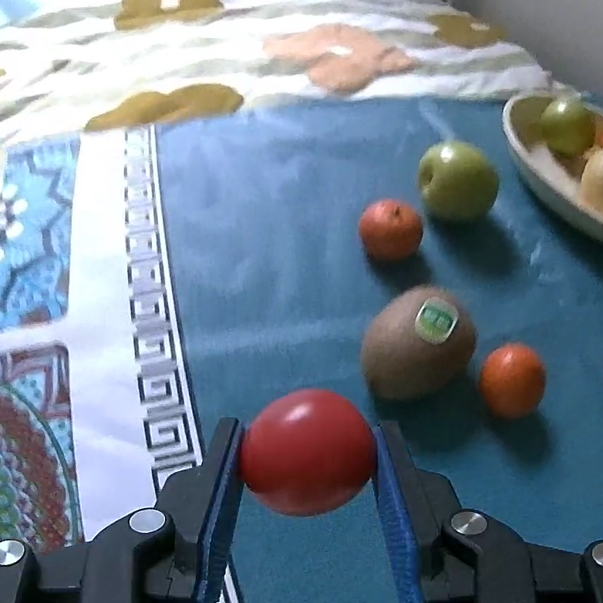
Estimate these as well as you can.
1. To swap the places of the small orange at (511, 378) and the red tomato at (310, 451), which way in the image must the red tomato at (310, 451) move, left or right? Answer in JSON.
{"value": "right"}
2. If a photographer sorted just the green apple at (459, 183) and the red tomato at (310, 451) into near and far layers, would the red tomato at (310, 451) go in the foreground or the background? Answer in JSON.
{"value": "the foreground"}
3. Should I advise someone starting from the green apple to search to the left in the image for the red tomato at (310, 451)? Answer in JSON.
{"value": "yes"}
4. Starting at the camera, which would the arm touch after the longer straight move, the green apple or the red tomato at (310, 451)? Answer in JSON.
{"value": "the green apple"}
